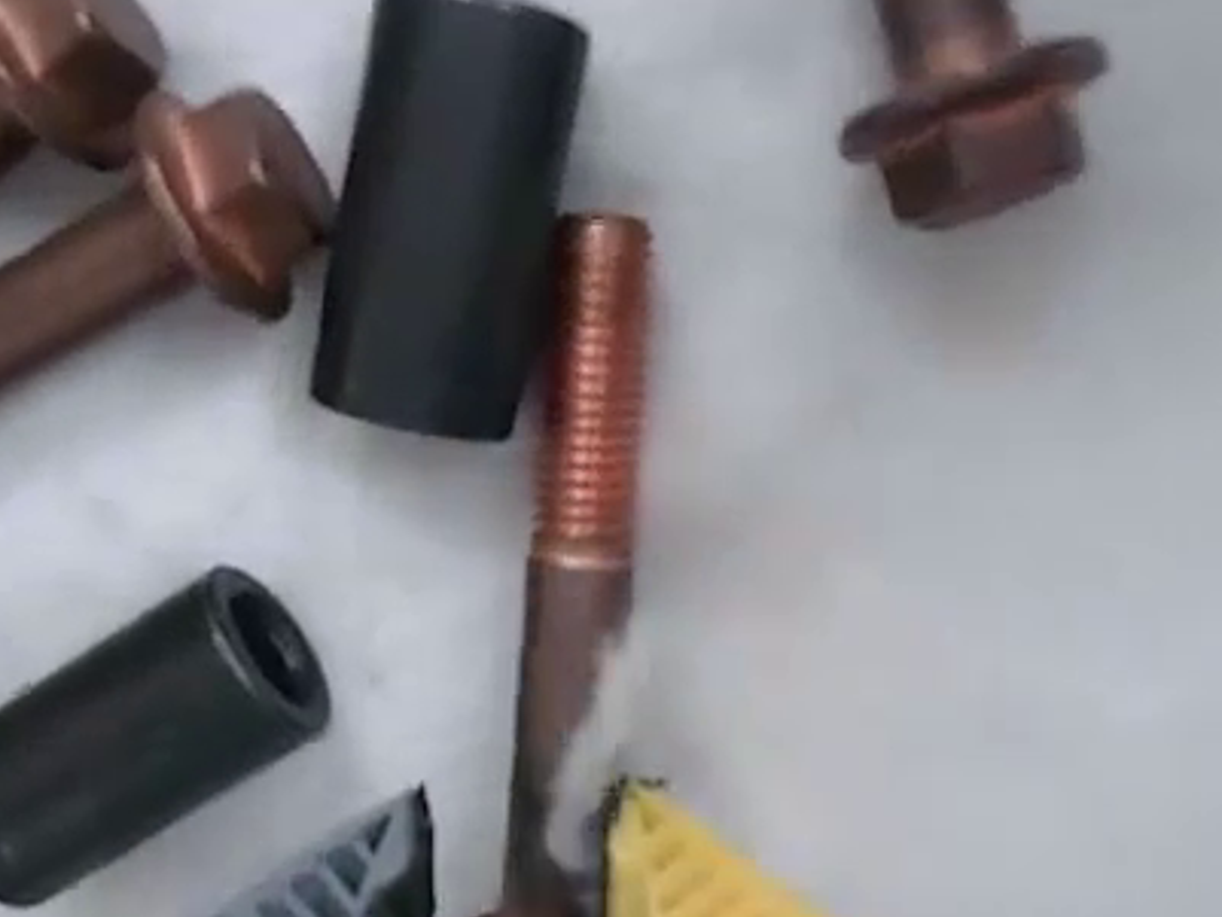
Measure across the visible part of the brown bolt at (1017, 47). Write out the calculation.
Actual span ≈ 1.7 cm
Opposite edges: (888, 47), (1101, 47)
Span in pixels = 1101 - 888 = 213 px
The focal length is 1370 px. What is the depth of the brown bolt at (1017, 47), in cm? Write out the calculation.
Distance = focal length × actual span / span in pixels = 1370 × 1.7 / 213 = 10.9 cm
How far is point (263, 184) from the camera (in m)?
0.12
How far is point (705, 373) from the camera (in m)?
0.14
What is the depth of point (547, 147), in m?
0.12
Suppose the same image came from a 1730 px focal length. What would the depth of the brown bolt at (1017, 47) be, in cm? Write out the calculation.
Distance = focal length × actual span / span in pixels = 1730 × 1.7 / 213 = 13.8 cm
